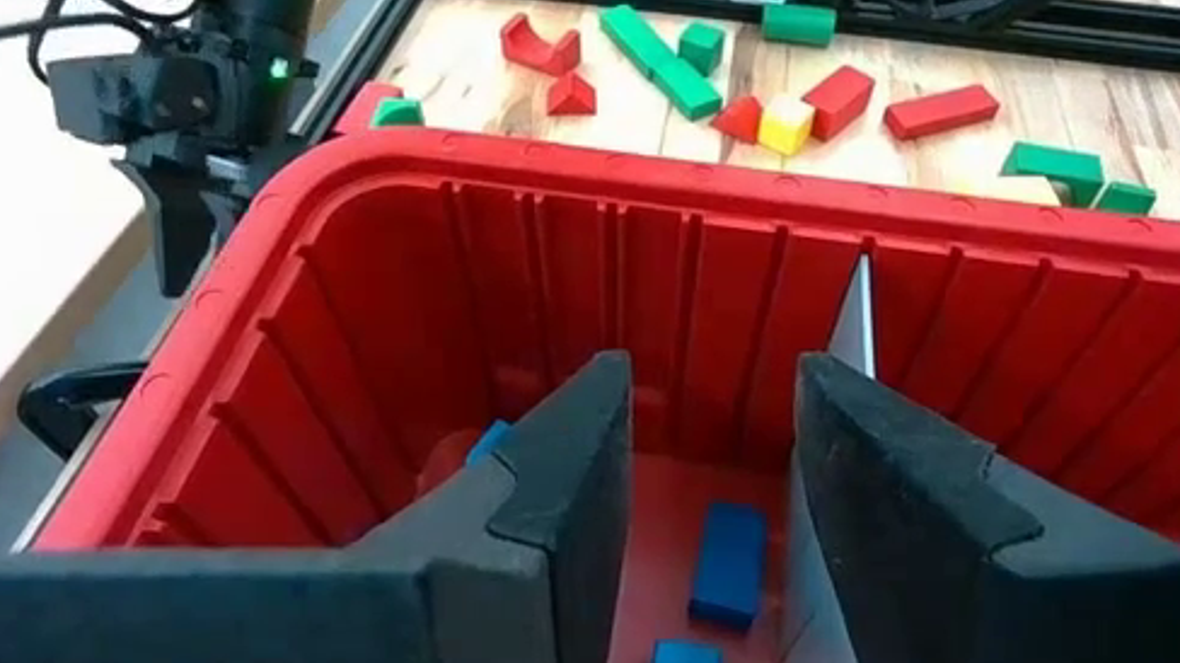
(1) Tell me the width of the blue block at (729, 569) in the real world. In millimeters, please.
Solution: It's about 29 millimeters across.
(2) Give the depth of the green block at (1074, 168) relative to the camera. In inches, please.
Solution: Around 22 inches.
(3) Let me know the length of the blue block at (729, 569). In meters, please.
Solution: Roughly 0.05 meters.
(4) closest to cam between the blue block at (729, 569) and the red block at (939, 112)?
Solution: Going with the blue block.
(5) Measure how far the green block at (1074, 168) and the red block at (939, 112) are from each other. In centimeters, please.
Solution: Straight line: 11 centimeters.
